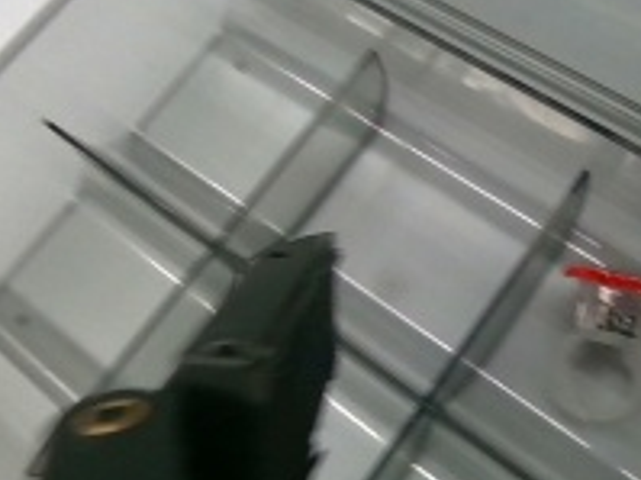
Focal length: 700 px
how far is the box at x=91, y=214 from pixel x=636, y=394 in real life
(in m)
0.148
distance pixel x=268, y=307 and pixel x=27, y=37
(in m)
0.119
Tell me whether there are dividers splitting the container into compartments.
Yes, dividers split the container into compartments.
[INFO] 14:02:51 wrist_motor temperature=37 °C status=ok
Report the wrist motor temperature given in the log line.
37 °C
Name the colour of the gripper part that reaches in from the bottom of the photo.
Black
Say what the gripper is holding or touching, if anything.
The gripper doesn't appear to be holding anything.
